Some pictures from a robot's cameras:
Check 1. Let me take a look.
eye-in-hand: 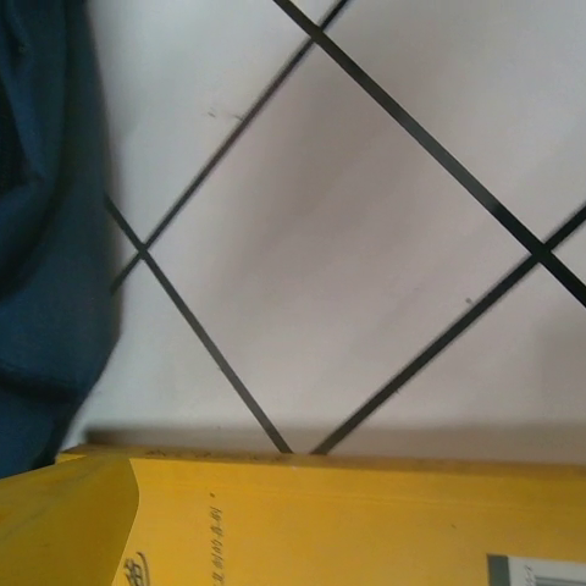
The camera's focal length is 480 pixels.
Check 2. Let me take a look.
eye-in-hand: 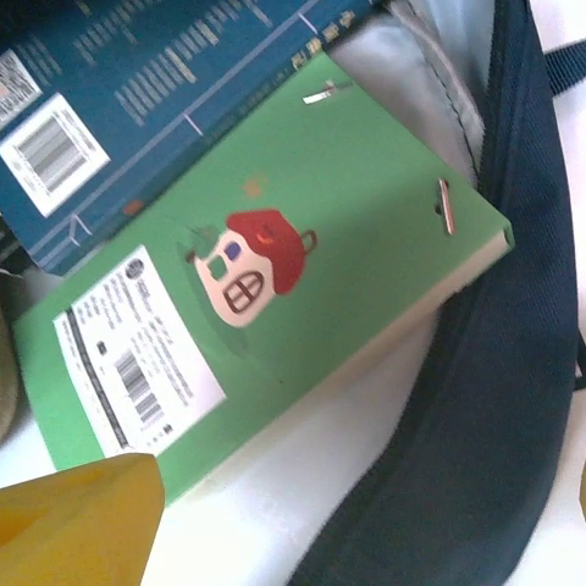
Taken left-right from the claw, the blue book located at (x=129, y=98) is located 0.080 m to the left.
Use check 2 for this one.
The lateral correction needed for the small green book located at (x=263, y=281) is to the left.
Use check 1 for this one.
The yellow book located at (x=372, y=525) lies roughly 0.049 m from the fingertips.
